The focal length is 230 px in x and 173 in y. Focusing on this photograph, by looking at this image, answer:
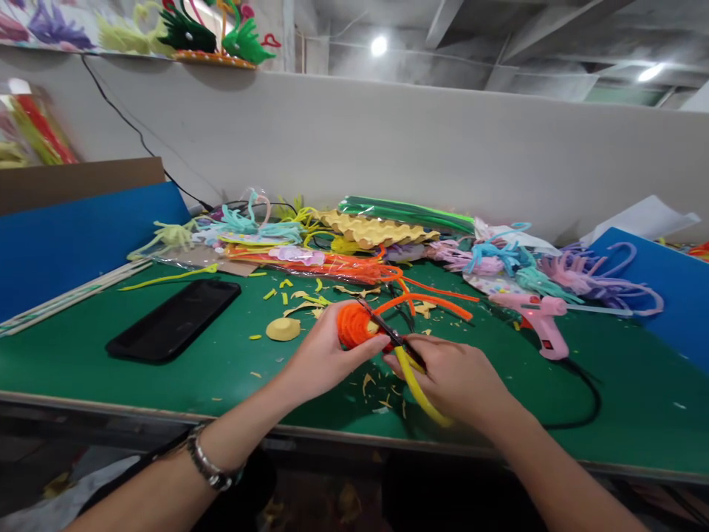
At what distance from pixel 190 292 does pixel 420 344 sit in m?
0.34

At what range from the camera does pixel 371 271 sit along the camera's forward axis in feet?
1.30

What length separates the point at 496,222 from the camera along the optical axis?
65.5 cm

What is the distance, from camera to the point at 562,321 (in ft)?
1.40

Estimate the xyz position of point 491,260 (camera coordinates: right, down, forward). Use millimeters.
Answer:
(276, -15, 479)

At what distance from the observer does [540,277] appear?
44.9cm

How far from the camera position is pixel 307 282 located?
42.4 cm

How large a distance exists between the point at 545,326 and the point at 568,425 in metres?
0.14

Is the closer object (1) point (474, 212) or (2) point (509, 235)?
(2) point (509, 235)

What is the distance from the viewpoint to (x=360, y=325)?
21.7 centimetres

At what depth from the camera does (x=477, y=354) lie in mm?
226

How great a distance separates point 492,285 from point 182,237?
637 mm

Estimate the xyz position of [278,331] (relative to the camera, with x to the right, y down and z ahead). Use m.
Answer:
(-0.099, 0.112, 0.301)

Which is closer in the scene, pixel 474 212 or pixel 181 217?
pixel 181 217

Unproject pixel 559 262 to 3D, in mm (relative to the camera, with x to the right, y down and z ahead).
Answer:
(410, -11, 478)

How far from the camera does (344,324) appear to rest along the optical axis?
22.0 centimetres

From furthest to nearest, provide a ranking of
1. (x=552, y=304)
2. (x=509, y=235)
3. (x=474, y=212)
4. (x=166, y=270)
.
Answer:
(x=474, y=212) > (x=509, y=235) > (x=166, y=270) > (x=552, y=304)

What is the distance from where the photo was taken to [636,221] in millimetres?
468

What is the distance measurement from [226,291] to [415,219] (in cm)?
42.9

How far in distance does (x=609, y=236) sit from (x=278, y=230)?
70.1cm

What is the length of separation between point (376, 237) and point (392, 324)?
216 millimetres

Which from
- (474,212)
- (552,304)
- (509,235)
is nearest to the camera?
(552,304)
